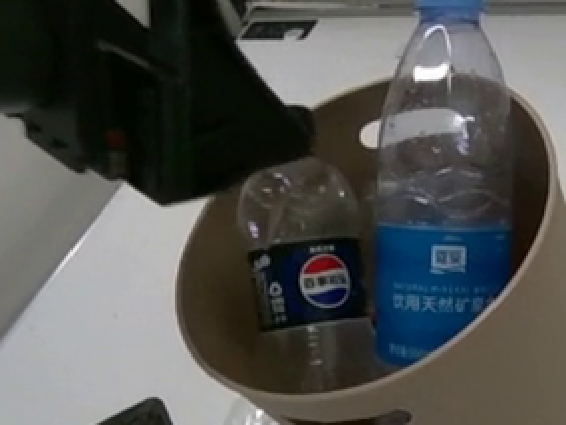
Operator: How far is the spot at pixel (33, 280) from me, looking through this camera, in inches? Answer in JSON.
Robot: {"answer_in": 41.0}
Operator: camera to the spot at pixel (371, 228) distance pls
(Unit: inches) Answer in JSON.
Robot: {"answer_in": 17.2}
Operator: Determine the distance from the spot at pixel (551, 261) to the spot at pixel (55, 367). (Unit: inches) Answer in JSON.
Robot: {"answer_in": 24.3}
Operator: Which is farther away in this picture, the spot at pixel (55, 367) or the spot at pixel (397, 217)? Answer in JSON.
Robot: {"answer": "spot at pixel (55, 367)"}
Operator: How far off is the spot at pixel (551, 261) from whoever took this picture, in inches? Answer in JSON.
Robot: {"answer_in": 13.5}
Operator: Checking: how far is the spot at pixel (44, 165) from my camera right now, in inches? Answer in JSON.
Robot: {"answer_in": 40.5}
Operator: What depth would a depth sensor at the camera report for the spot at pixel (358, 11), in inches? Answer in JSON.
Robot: {"answer_in": 39.8}
